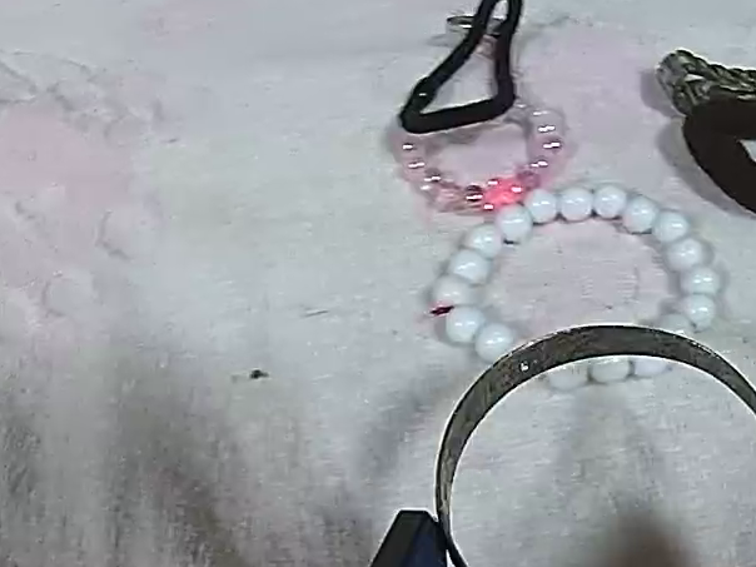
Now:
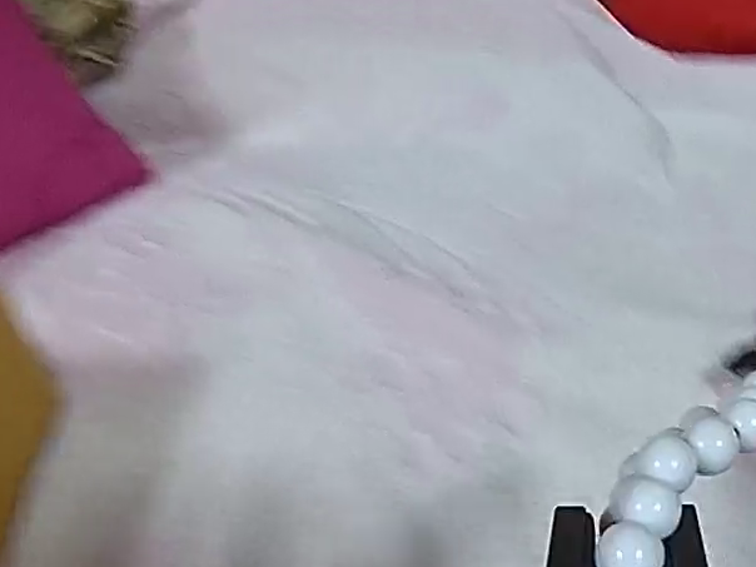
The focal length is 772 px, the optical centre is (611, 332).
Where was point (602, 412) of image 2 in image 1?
[231, 203]
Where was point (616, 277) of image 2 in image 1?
[259, 34]
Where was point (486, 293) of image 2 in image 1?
[101, 96]
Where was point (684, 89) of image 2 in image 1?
out of view
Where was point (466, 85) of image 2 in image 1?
out of view
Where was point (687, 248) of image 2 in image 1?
out of view
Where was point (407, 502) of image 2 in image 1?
out of view
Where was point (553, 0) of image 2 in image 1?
out of view
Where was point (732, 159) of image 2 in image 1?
out of view
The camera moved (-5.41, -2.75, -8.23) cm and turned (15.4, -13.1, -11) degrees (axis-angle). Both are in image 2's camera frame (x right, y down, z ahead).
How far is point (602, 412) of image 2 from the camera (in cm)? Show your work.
Match in image 1: (231, 203)
Lens distortion: too large to triangulate
Depth by eye ≈ 30.9 cm
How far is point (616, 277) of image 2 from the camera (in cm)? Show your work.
Match in image 1: (259, 34)
Lens distortion: too large to triangulate
Depth by eye ≈ 37.7 cm
